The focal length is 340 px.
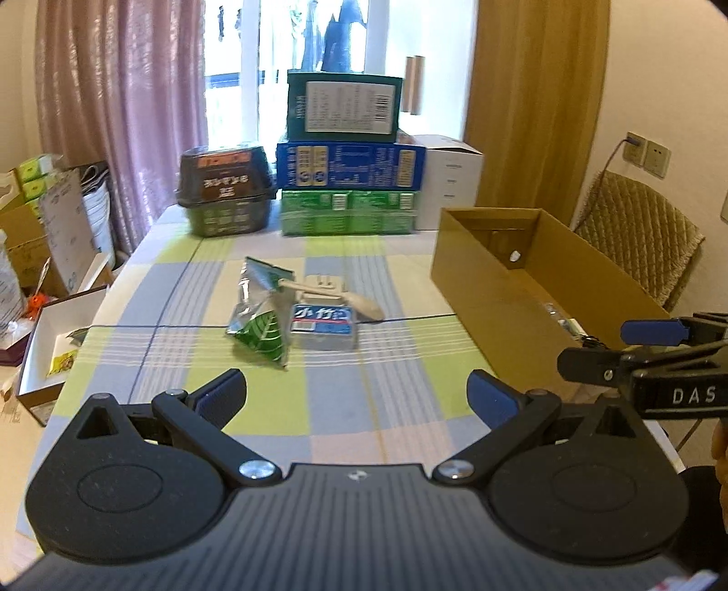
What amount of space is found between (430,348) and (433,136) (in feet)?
1.614

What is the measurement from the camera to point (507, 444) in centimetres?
6.7

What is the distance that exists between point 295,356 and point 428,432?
18.5cm

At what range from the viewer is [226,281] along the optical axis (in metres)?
0.525

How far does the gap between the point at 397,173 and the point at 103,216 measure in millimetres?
1362

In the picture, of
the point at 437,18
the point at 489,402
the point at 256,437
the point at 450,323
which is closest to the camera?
the point at 489,402

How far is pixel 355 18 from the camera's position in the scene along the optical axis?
160.9cm

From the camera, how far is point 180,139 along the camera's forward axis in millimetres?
1314

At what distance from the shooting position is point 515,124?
2.528 ft

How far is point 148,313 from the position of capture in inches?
17.56

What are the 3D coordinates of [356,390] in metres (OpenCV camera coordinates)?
(-0.001, 0.112, 0.375)

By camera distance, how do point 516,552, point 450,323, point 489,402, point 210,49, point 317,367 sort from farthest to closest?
1. point 210,49
2. point 450,323
3. point 317,367
4. point 489,402
5. point 516,552

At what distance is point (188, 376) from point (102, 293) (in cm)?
59.7

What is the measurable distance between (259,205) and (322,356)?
35.0cm

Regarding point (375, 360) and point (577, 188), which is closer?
point (375, 360)

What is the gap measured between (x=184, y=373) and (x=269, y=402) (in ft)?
0.389

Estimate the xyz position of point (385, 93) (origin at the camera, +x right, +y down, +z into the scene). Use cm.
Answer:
(4.8, -34.3, 51.7)

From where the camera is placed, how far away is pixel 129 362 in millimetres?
370

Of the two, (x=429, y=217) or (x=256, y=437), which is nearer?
(x=256, y=437)

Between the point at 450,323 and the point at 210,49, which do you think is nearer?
the point at 450,323

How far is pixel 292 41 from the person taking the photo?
5.236 ft

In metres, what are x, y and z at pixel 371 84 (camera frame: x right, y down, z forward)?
(0.024, -0.353, 0.505)

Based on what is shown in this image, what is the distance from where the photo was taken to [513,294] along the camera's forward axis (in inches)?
13.70
